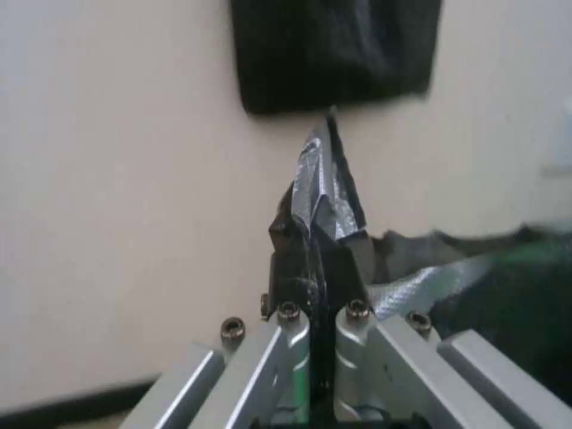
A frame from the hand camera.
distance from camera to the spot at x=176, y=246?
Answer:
0.461 m
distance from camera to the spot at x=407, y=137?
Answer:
0.462 m
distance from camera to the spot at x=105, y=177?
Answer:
0.394 m
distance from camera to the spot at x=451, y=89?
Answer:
0.439 m
